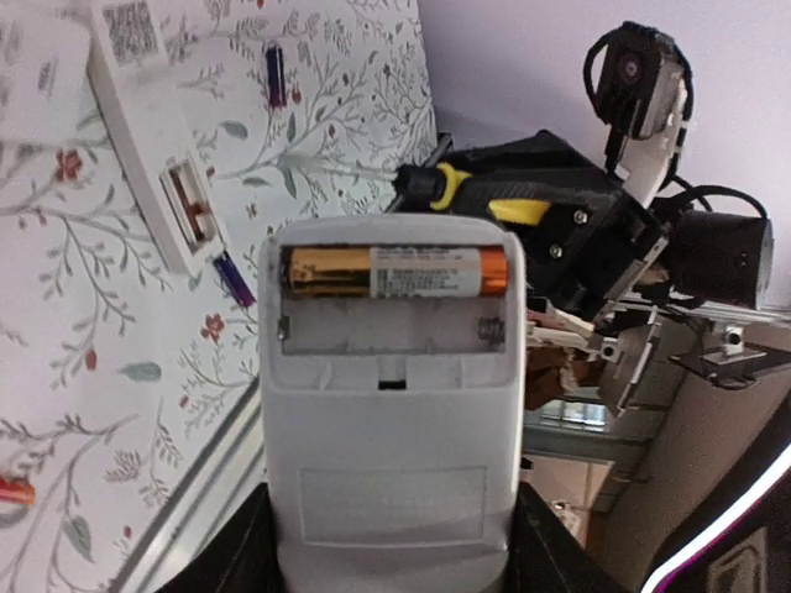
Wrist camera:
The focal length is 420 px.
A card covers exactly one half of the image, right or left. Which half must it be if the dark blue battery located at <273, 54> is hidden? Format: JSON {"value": "left"}
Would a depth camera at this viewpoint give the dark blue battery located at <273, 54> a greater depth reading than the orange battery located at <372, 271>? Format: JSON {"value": "yes"}
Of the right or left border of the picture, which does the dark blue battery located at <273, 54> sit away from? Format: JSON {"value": "right"}
